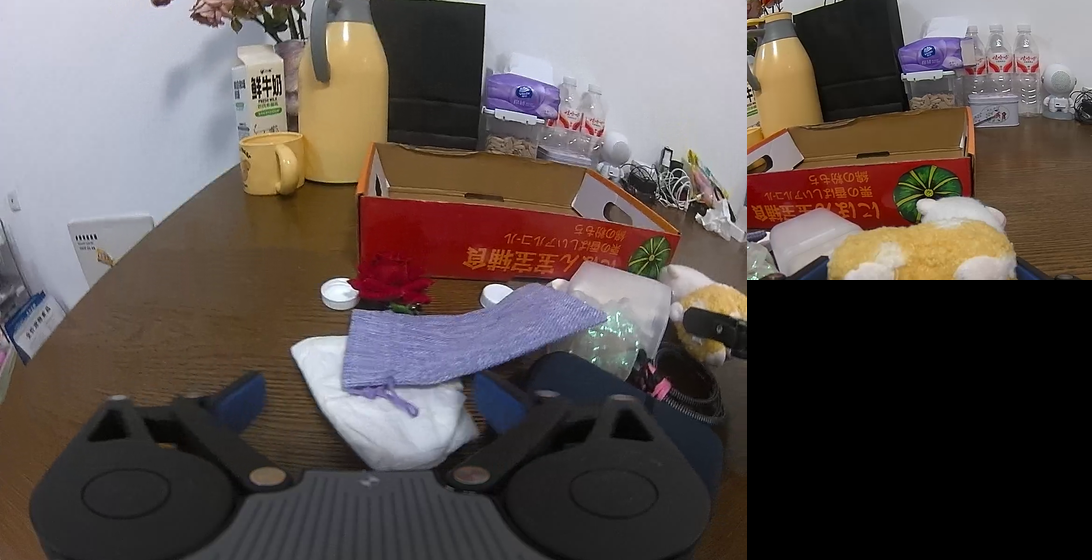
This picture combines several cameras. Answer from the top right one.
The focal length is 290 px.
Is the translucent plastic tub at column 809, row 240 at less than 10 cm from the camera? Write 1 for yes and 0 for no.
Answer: 0
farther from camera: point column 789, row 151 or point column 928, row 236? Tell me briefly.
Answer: That would be point column 789, row 151.
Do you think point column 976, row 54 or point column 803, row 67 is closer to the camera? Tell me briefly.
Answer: point column 803, row 67
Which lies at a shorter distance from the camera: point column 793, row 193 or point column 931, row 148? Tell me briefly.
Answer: Point column 793, row 193 is closer to the camera.
